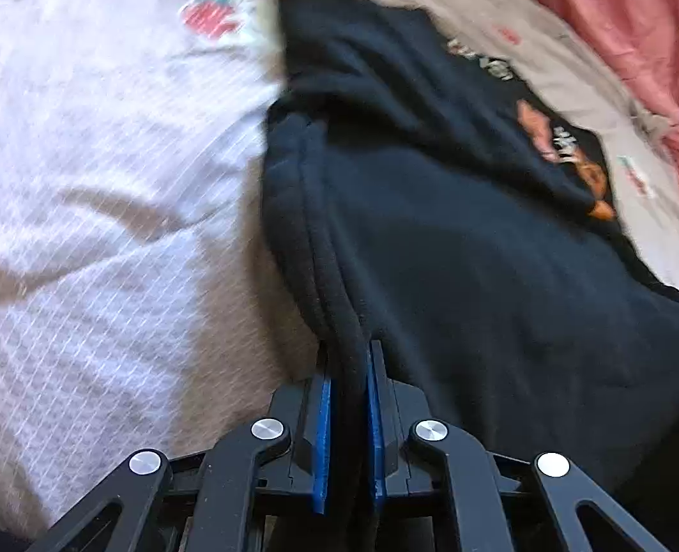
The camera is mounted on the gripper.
What's the camera depth reading for the black garment located at column 475, row 261, in centimeters?
Answer:
20.1 cm
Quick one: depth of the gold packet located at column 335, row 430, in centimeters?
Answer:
I don't see the gold packet anywhere in the frame.
